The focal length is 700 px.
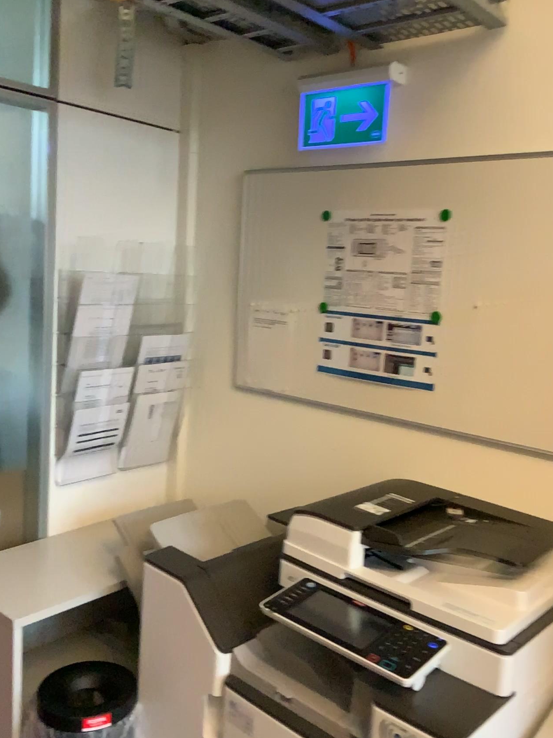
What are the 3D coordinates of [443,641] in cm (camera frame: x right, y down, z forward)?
(33, 54, 139)

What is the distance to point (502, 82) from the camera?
1.76 m

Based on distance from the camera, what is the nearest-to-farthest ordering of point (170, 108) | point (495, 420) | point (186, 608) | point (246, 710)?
point (246, 710) → point (186, 608) → point (495, 420) → point (170, 108)

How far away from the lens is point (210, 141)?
244 centimetres

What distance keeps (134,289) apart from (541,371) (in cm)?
140

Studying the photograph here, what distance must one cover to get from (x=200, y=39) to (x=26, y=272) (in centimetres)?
101

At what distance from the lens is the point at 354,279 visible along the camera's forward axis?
2.07m

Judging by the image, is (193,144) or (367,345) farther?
(193,144)

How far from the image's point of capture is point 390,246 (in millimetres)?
1984

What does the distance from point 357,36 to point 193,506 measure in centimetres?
164

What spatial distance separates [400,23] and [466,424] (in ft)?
3.53

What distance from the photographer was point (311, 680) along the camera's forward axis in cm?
154

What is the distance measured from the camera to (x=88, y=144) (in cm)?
227

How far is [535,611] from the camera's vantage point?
1471 mm

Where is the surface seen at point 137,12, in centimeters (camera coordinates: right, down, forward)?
(-43, -110, 213)

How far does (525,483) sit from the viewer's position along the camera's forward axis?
1.80m

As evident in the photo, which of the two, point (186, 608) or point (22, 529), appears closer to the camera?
point (186, 608)

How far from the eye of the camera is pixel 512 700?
1405 mm

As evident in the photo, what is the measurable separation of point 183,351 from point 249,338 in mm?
332

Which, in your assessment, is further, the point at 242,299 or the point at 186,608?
the point at 242,299

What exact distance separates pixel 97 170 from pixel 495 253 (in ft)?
4.33

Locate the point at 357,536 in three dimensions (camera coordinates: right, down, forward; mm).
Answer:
(189, 387, 1632)

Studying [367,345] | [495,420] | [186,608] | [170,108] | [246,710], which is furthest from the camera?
[170,108]
